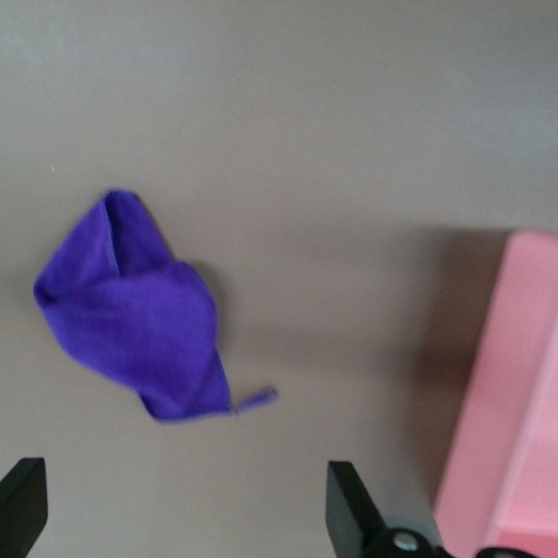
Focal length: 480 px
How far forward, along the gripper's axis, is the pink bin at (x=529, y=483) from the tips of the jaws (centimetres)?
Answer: 27.8cm
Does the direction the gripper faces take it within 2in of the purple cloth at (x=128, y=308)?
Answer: no
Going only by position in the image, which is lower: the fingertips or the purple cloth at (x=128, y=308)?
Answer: the fingertips
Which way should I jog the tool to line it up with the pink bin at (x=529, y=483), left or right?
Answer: right
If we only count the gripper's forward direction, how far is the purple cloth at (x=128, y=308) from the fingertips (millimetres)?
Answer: 222mm
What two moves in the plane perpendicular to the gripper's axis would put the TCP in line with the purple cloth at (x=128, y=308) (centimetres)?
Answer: 6.3cm to the left / 2.6cm up
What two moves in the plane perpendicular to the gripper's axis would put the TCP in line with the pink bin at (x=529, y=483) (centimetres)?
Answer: 31.2cm to the right / 15.6cm down
